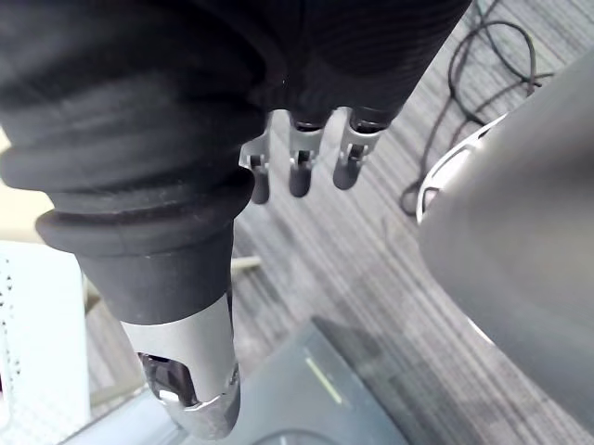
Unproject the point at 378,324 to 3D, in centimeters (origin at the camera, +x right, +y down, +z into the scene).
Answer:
(19.5, 20.1, 61.2)

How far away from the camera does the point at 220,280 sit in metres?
0.061

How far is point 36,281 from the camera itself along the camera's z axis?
275 millimetres

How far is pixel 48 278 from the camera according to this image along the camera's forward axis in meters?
0.285

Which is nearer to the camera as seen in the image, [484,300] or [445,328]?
[484,300]

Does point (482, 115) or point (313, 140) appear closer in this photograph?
point (313, 140)

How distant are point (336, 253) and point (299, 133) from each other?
544mm

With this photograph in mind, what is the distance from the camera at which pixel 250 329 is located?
741mm

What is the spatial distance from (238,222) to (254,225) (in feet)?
0.167

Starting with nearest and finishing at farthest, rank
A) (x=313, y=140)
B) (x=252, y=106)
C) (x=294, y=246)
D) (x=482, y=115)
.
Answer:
(x=252, y=106)
(x=313, y=140)
(x=482, y=115)
(x=294, y=246)

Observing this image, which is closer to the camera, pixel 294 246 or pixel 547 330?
pixel 547 330

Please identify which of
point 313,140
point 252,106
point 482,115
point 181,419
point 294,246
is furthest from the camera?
point 294,246

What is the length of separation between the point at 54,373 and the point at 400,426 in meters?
0.619

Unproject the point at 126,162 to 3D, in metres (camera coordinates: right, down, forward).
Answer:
(-0.023, -0.010, 0.040)

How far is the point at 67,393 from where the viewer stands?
29.1 centimetres

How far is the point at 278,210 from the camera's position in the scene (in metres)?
0.690

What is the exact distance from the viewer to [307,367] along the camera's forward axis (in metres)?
0.483

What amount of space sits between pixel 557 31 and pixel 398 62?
2.180ft

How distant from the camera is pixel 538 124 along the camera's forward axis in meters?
0.161

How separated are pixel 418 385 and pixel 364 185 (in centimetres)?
43.4

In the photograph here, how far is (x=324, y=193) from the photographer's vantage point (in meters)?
0.642

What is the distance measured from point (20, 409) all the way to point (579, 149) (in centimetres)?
45.2

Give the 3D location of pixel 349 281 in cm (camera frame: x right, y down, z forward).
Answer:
(13.7, 11.0, 63.2)
